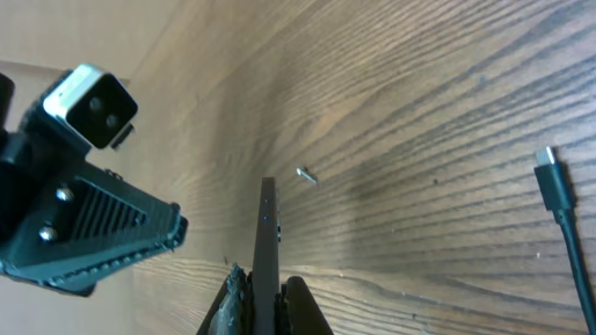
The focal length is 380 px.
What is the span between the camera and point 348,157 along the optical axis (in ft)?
0.901

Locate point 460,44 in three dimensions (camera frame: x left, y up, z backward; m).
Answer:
(-0.087, 0.066, -0.205)

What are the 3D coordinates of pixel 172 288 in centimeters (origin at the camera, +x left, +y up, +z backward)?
(20.0, -19.1, -59.1)

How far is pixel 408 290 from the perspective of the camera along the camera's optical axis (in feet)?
0.771

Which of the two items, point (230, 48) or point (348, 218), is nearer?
point (348, 218)

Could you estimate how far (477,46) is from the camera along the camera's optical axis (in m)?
0.198

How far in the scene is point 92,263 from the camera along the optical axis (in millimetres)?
183

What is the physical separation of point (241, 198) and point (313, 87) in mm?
156

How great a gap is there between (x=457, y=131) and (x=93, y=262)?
20.2cm

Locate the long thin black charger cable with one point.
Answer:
(551,182)

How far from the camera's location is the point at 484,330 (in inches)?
7.83

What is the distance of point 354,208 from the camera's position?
0.886 ft

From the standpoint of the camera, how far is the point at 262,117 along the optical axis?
1.201ft

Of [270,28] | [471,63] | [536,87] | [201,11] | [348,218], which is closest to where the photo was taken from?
[536,87]

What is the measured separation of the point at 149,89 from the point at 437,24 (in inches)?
23.35

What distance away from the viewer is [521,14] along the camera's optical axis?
0.181 meters

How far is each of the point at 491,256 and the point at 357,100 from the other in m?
0.129

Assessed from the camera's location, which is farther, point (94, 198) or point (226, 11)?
point (226, 11)
